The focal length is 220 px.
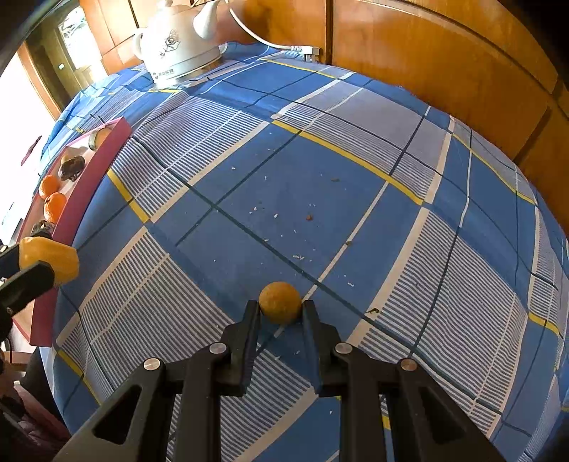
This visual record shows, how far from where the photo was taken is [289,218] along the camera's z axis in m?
0.15

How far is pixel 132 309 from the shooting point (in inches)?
5.07

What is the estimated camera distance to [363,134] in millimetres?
186

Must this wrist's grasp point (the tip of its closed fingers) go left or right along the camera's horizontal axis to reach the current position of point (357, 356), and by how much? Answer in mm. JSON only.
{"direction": "right", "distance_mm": 28}

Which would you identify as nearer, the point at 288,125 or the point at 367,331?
the point at 367,331

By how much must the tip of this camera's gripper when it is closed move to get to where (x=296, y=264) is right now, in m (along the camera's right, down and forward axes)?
(0.010, -0.026, 0.011)

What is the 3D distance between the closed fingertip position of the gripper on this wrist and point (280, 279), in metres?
0.02

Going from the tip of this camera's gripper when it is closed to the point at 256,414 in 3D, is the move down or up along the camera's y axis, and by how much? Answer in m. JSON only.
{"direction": "down", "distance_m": 0.061}

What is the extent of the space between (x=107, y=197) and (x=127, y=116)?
8.77 inches

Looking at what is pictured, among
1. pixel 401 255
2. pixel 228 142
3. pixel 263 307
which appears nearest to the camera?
pixel 263 307

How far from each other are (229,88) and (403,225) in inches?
10.79

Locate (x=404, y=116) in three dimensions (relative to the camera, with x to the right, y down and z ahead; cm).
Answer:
(15.3, -16.2, 20.1)

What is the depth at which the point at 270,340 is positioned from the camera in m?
0.12

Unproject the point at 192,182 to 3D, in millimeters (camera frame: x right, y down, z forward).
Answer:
(-75, -57, 173)

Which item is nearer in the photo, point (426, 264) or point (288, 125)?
point (426, 264)

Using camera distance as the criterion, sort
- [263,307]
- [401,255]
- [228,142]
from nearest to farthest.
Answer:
[263,307] → [401,255] → [228,142]

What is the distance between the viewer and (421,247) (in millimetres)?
137

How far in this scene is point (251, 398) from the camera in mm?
106

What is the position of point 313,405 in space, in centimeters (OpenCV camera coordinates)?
(2.0, 9.1, 10.2)

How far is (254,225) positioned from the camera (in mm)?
153

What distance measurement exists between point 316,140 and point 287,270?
127 millimetres

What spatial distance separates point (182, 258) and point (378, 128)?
0.23 metres

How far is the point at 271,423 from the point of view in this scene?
0.321 feet

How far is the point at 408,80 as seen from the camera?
229 mm

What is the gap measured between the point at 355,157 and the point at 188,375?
0.19 m

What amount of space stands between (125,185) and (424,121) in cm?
35.1
